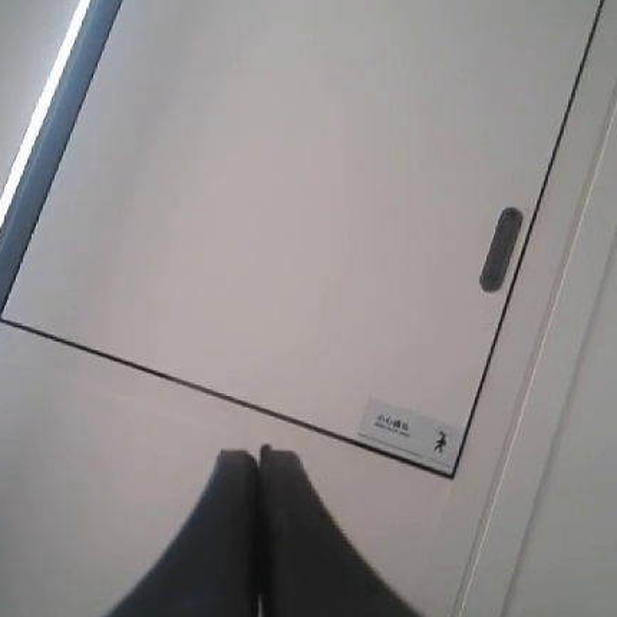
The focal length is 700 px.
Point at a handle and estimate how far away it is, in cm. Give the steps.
Position in the image: (510, 221)
Opposite edges: (488, 292), (513, 209)
Apparent span = √((513 − 488)² + (292 − 209)²) = 87 px
True span ≈ 12.4 cm
Distance from the camera = focal length × true span / apparent span = 700 × 12.4 / 87 = 99.8 cm
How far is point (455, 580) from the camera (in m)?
0.950
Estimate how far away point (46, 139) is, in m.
1.037
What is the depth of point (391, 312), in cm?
99.6
